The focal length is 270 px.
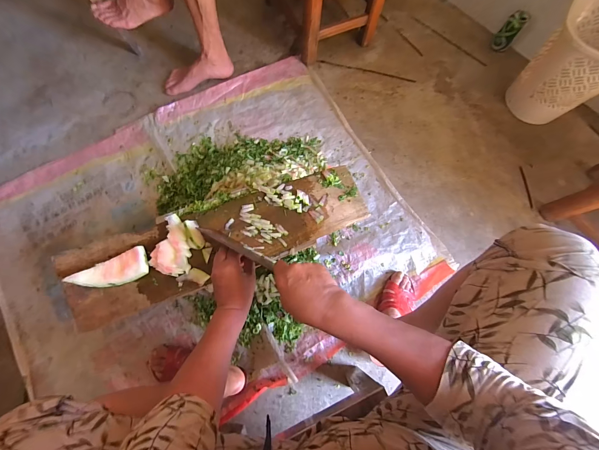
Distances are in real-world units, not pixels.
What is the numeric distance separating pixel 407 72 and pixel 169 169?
0.893 metres

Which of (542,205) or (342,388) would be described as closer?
(342,388)

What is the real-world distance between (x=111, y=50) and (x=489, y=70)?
140.5cm

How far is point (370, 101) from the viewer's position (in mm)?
941

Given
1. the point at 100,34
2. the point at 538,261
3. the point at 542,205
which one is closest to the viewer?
the point at 538,261

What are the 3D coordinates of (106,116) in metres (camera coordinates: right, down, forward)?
(-0.634, -0.358, 0.886)

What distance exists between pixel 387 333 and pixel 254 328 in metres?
0.445

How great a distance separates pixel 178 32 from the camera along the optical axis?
1021 mm

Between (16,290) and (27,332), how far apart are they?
4.51 inches

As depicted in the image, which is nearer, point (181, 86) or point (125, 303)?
point (125, 303)

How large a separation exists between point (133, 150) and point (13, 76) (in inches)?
21.54

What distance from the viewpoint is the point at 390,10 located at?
109.1cm

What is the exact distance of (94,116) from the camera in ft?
2.906

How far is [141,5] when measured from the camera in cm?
79.2

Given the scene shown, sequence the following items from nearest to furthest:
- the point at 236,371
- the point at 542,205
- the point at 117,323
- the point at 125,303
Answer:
the point at 125,303
the point at 236,371
the point at 117,323
the point at 542,205

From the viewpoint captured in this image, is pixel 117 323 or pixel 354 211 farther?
pixel 117 323

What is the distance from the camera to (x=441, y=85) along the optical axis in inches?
39.65

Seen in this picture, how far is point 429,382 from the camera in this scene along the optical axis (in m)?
0.297

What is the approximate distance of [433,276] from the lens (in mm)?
773

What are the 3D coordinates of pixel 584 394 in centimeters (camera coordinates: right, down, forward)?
(86.9, 51.6, 84.6)

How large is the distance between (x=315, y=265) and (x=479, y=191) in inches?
28.73

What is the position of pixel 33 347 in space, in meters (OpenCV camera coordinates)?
(-0.670, 0.307, 0.674)

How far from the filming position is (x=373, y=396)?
50.6 cm
